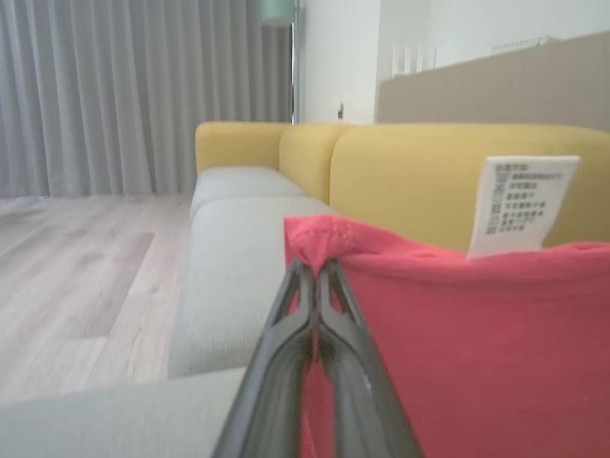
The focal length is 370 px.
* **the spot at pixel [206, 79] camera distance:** 355.6 centimetres
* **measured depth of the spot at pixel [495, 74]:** 111.9 centimetres
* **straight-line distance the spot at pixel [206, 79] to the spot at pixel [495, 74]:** 303.3 centimetres
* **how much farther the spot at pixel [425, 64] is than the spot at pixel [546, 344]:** 175.2 centimetres
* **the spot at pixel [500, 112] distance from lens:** 110.3 centimetres
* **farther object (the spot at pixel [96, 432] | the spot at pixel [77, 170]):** the spot at pixel [77, 170]
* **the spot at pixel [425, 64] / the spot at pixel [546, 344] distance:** 203.9 centimetres
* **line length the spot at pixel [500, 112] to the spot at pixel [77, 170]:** 362.1 centimetres
